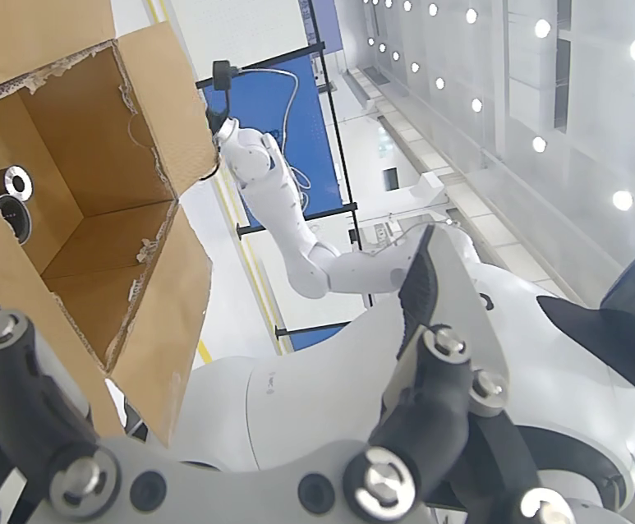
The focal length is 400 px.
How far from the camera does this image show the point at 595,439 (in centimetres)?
42.7

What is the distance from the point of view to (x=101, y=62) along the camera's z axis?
404 millimetres

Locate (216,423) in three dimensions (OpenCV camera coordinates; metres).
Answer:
(-0.148, 0.239, 0.588)

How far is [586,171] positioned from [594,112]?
698mm

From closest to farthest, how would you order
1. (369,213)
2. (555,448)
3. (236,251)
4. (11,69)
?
1. (11,69)
2. (555,448)
3. (236,251)
4. (369,213)

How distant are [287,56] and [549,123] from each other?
4.061m

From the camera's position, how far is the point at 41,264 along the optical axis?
0.432 metres

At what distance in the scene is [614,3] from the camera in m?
4.113

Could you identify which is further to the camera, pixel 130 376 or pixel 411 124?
pixel 411 124

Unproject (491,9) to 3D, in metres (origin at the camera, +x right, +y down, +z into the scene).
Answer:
(2.371, -3.387, 5.353)

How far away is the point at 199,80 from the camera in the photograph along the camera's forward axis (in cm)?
294.0

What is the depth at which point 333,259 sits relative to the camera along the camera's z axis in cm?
83.3

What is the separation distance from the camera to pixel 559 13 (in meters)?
4.691

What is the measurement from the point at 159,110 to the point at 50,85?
0.140 metres

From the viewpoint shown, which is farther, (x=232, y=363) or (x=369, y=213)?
(x=369, y=213)

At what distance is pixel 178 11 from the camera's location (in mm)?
2615

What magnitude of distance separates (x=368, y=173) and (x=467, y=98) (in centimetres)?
188.2

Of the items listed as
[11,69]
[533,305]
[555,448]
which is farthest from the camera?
[533,305]

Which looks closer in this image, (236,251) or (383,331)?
(383,331)

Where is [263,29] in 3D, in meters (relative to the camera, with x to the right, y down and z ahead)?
(-0.374, -1.726, 2.720)

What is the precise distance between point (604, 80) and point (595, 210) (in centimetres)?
152.4

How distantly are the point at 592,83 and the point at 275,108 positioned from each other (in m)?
3.826

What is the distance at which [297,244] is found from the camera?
32.37 inches
